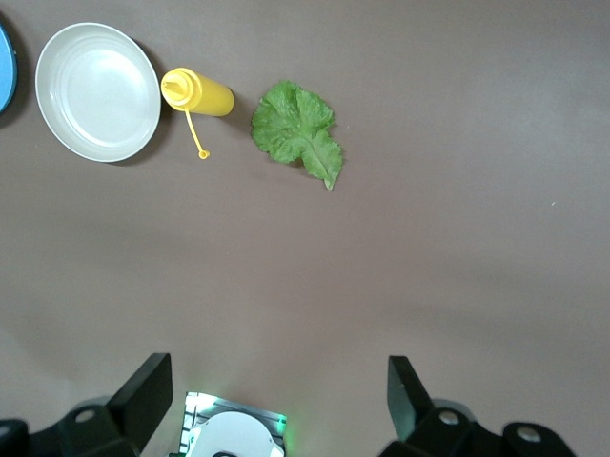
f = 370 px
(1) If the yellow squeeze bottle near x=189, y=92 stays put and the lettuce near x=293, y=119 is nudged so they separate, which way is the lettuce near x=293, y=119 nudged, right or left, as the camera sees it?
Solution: Right
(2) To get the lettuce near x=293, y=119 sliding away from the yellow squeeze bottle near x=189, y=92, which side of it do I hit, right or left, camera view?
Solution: Left
